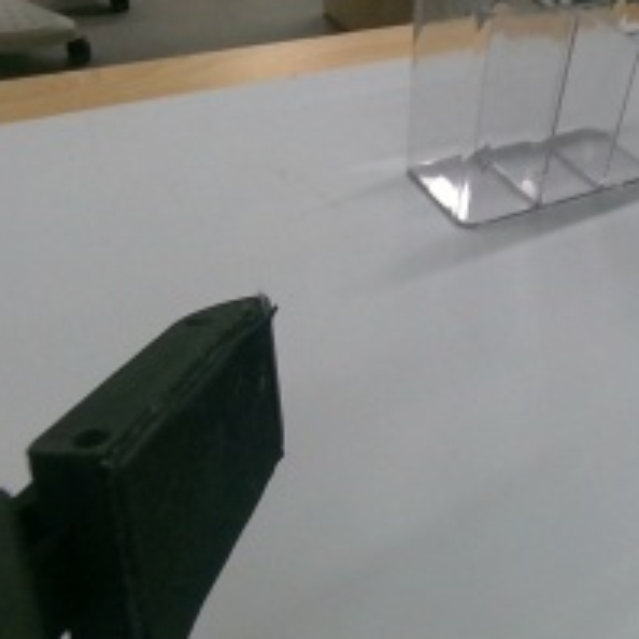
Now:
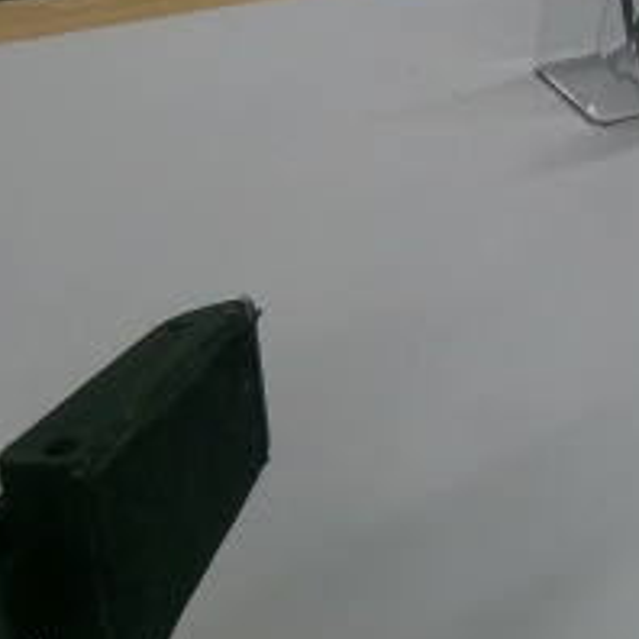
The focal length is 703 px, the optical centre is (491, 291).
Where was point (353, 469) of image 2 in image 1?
hidden
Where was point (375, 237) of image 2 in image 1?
hidden
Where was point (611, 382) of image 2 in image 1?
[456, 505]
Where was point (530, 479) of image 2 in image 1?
[359, 621]
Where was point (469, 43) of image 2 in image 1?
[347, 141]
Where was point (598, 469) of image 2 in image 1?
[433, 605]
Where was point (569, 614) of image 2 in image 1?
out of view
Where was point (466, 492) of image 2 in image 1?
out of view
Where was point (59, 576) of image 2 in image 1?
on the gripper
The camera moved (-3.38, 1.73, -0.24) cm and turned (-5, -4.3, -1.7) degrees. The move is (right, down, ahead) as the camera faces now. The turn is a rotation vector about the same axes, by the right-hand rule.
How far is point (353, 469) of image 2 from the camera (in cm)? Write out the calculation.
Match in image 1: hidden, so can't triangulate
Depth by eye ≈ 19.2 cm
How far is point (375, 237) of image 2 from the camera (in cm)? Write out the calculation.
Match in image 1: hidden, so can't triangulate
Depth by eye ≈ 25.7 cm
